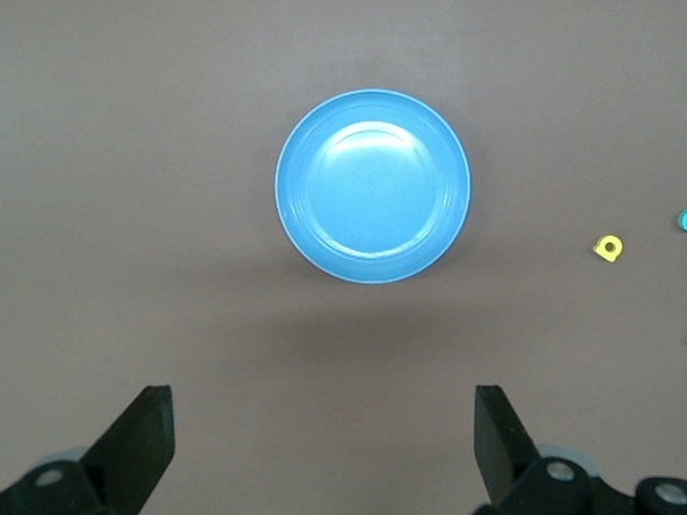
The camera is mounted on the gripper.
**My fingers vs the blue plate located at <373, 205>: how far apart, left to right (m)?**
Right by 0.027 metres

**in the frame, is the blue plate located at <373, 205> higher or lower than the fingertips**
Higher

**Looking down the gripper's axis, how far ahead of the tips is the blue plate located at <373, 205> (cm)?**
38.0 centimetres

